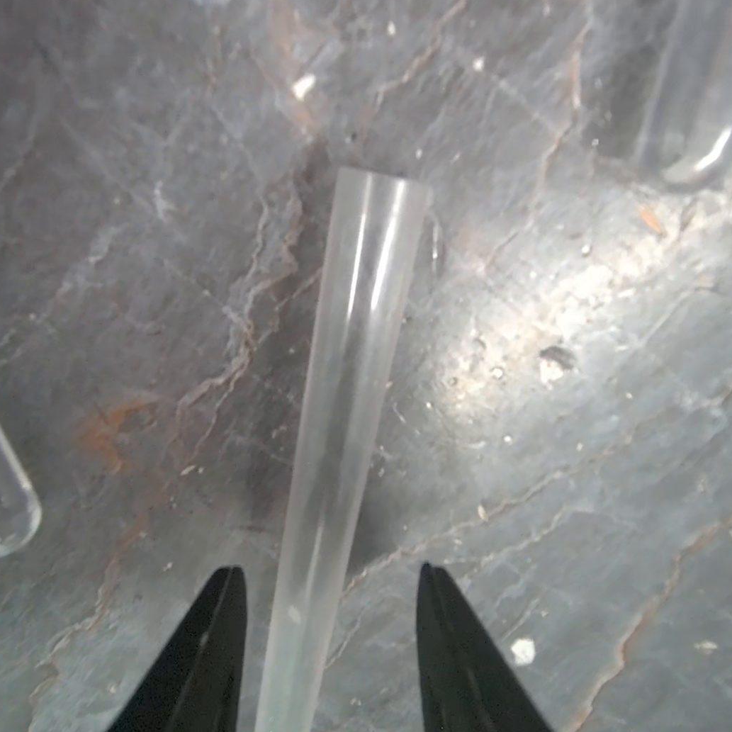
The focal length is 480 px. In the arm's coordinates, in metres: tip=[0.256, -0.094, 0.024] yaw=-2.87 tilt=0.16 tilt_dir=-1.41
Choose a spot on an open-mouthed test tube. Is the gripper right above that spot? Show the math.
Open-mouthed test tube: pixel (340, 434)
Spot straight below the gripper: (327, 544)
Error right in the image: about 0.003 m
Error up in the image: about 0.027 m
Image right, in the arm's axes = (cos(yaw), sin(yaw)) = (cos(-2.87), sin(-2.87)) = (-0.963, -0.268)
Image up, in the arm's axes = (-sin(yaw), cos(yaw)) = (0.268, -0.963)
Move = error right * image right + error up * image up = 0.003 * (-0.963, -0.268) + 0.027 * (0.268, -0.963) = (0.004, -0.027) m
New position = tip + move = (0.256, -0.094) + (0.004, -0.027) = (0.260, -0.121) m
Distance to move = sqrt(0.004^2 + (-0.027)^2) = 0.027 m
Lined up (within 0.02 m)? 0.027 >= 0.02, so no
